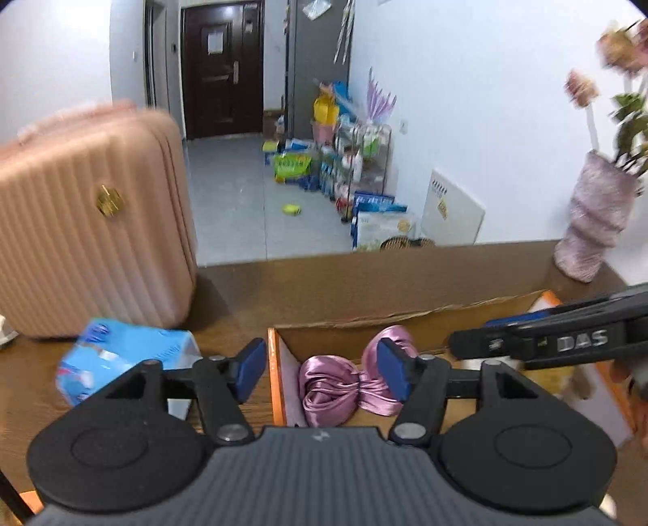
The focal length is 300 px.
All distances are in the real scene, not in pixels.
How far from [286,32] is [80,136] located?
2.794 metres

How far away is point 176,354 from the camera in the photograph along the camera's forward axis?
0.241 meters

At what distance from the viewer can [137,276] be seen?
25.2cm

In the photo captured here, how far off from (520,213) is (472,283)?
0.650 m

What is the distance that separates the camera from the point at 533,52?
0.594 m

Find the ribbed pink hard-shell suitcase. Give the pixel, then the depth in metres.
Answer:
(89, 227), 0.209 metres

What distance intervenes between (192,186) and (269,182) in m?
0.735

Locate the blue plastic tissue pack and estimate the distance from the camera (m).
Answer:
(126, 360), 0.215 m

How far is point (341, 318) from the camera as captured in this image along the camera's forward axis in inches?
14.23

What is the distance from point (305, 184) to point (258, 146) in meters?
1.500

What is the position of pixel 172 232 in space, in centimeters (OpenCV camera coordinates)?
(-14.8, -3.7, 27.0)

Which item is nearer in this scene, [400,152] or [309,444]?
[309,444]

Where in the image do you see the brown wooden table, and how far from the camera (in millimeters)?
(365, 279), 422 millimeters

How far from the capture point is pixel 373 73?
6.048ft

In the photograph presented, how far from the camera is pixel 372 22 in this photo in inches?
65.52

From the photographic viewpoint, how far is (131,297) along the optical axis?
264 mm

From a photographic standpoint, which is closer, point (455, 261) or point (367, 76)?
point (455, 261)

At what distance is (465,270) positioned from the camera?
0.449 metres

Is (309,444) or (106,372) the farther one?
(106,372)

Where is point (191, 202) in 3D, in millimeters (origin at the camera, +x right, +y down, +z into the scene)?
(-1086, -561, 2291)
